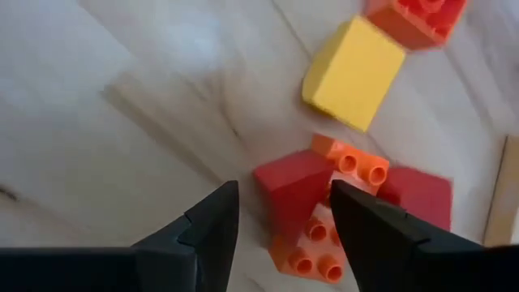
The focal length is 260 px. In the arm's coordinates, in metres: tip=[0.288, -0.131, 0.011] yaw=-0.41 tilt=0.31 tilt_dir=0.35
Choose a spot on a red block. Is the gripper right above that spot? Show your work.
Red block: at (293, 191)
Spot straight below the gripper: (290, 192)
Offset right in the image ~ -0.001 m
Offset up in the image ~ 0.002 m
Image right, in the arm's axes = (cos(yaw), sin(yaw)) = (cos(-0.41), sin(-0.41)) = (0.917, -0.399)
Image up, in the arm's axes = (-sin(yaw), cos(yaw)) = (0.399, 0.917)
Move = offset right * image right + offset up * image up = -0.001 * (0.917, -0.399) + 0.002 * (0.399, 0.917) = (0.000, 0.002) m
Target = tip + move = (0.288, -0.131) + (0.000, 0.002) = (0.288, -0.129) m
Length of the move = sqrt(0.000**2 + 0.002**2) = 0.002 m
Lined up (within 0.02 m)? 0.002 < 0.02, so yes
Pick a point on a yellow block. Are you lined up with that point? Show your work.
Yellow block: at (353, 73)
Spot straight below the gripper: (290, 192)
Offset right in the image ~ 0.026 m
Offset up in the image ~ 0.048 m
Image right, in the arm's axes = (cos(yaw), sin(yaw)) = (cos(-0.41), sin(-0.41)) = (0.917, -0.399)
Image up, in the arm's axes = (-sin(yaw), cos(yaw)) = (0.399, 0.917)
Move = offset right * image right + offset up * image up = 0.026 * (0.917, -0.399) + 0.048 * (0.399, 0.917) = (0.043, 0.034) m
Target = tip + move = (0.288, -0.131) + (0.043, 0.034) = (0.331, -0.097) m
Length of the move = sqrt(0.043**2 + 0.034**2) = 0.055 m
Lined up (within 0.02 m)? 0.055 >= 0.02, so no
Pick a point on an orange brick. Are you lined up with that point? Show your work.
Orange brick: at (324, 239)
Spot straight below the gripper: (290, 192)
Offset right in the image ~ 0.015 m
Offset up in the image ~ -0.021 m
Image right, in the arm's axes = (cos(yaw), sin(yaw)) = (cos(-0.41), sin(-0.41)) = (0.917, -0.399)
Image up, in the arm's axes = (-sin(yaw), cos(yaw)) = (0.399, 0.917)
Move = offset right * image right + offset up * image up = 0.015 * (0.917, -0.399) + (-0.021) * (0.399, 0.917) = (0.005, -0.025) m
Target = tip + move = (0.288, -0.131) + (0.005, -0.025) = (0.293, -0.156) m
Length of the move = sqrt(0.005**2 + (-0.025)**2) = 0.025 m
Lined up (within 0.02 m)? 0.025 >= 0.02, so no
